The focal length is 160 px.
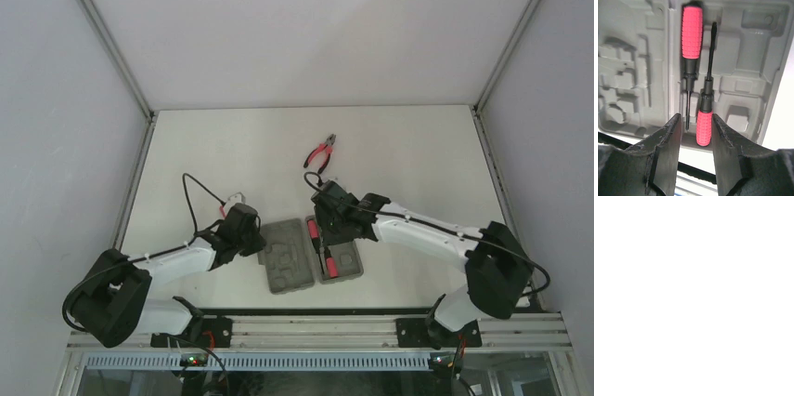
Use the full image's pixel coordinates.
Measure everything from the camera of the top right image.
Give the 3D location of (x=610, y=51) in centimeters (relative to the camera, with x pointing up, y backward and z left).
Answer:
(6.0, -20.5, 11.0)

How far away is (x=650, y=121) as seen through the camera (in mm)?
251

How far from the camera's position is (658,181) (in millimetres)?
64

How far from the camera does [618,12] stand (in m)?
0.196

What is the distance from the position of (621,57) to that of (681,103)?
0.098 metres

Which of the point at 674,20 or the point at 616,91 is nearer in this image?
the point at 674,20

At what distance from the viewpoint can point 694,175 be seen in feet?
0.944

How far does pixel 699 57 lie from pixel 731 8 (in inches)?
2.46

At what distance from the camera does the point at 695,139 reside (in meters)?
0.237

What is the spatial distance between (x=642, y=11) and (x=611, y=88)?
118 mm

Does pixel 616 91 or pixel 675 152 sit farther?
pixel 616 91

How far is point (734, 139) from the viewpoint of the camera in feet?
0.283

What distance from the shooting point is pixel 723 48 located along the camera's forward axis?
18.1 centimetres

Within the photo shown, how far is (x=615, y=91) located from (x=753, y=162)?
0.235 metres

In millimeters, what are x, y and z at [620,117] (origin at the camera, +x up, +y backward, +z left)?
(-30, -249, 118)

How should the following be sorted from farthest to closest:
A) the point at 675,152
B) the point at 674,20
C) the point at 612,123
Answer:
the point at 612,123
the point at 674,20
the point at 675,152

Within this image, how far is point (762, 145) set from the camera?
0.238 meters
